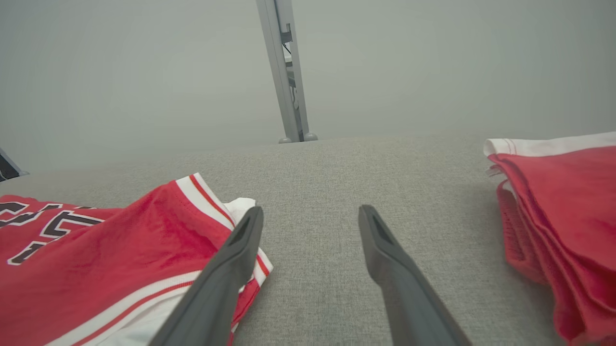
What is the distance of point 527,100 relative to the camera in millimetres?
561

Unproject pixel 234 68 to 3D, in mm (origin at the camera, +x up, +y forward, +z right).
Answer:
(296, 569, -177)

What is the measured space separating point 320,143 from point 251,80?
1.100 feet

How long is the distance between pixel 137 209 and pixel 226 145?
549mm

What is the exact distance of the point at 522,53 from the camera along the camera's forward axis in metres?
0.503

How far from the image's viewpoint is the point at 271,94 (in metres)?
0.603

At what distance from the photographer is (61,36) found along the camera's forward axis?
538mm

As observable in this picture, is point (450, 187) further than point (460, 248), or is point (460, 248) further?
point (450, 187)

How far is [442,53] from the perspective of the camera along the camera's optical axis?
52.2 centimetres

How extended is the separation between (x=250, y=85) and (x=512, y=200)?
581 mm

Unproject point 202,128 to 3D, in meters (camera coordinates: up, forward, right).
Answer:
(0.178, 0.665, -0.296)

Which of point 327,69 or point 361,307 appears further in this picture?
point 327,69

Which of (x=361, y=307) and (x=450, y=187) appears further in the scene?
(x=450, y=187)

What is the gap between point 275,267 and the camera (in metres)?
0.183

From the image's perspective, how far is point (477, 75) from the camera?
0.540 m

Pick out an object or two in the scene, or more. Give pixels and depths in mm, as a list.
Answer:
- garment (121, 260): 161 mm
- grey post (286, 72): 575 mm

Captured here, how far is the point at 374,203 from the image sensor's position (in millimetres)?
226

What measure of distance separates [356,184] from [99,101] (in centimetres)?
76.6
